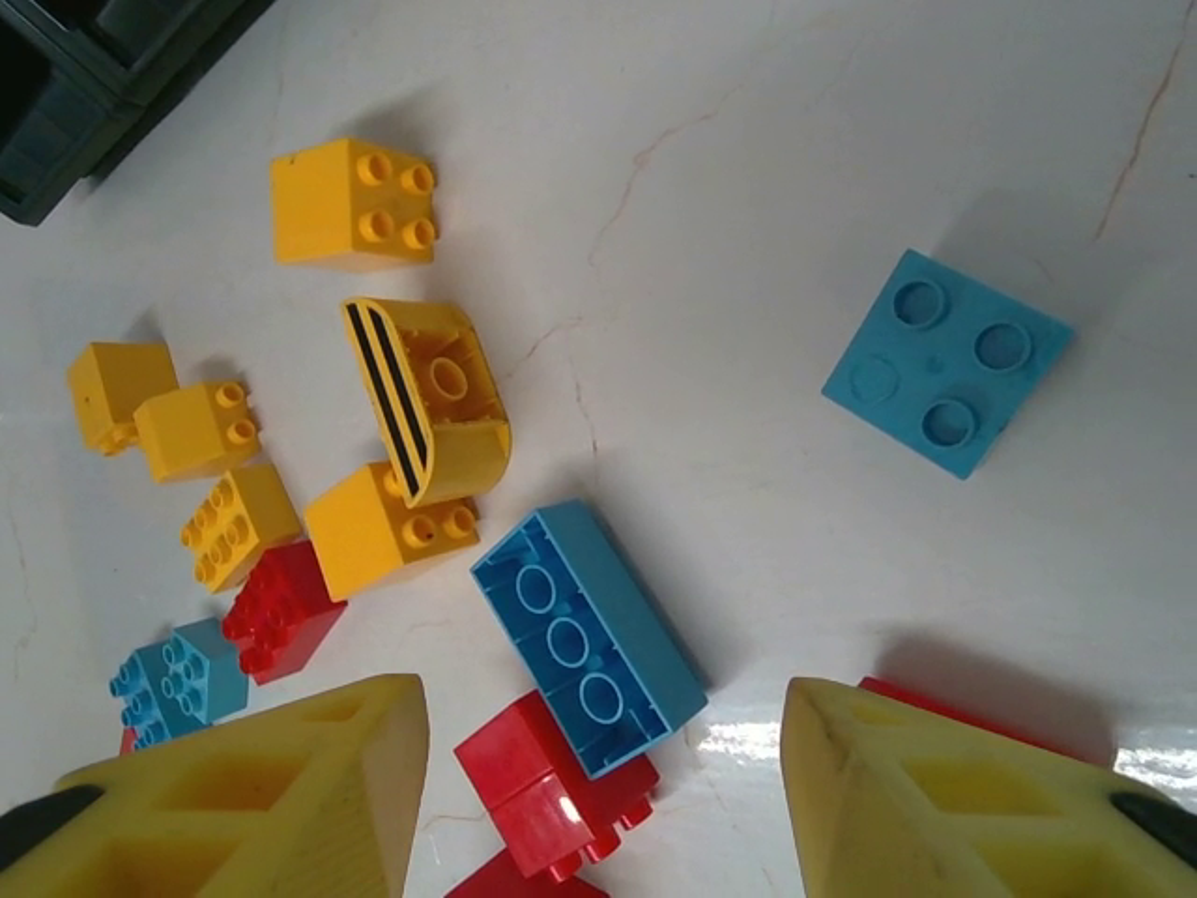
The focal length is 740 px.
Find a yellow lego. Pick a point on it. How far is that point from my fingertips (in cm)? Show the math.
Where the fingertips would meet: at (605, 712), depth ≈ 9.4 cm
Yellow lego: at (350, 201), depth ≈ 20.6 cm
Forward = object depth − fingertip depth = 20.6 − 9.4 = 11.2 cm
Right of the fingertips ≈ -7.0 cm
Down from the fingertips ≈ -10.4 cm
Total distance = √(forward² + right² + down²) = √(11.2² + (-7.0)² + (-10.4)²) = 16.8 cm
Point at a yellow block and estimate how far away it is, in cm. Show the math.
Pixel: (363, 532)
Edge pixels: (366, 467), (407, 563)
Span in the image = √((407 − 366)² + (563 − 467)²) = 104 px
Real span ≈ 3.0 cm
Distance = focal length × real span ÷ span in the image = 740 × 3.0 ÷ 104 = 21.3 cm
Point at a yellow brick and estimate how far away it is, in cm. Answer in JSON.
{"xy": [247, 515], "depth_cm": 27.5}
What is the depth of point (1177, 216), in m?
0.128
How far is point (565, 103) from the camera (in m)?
0.199
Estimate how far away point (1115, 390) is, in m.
0.135
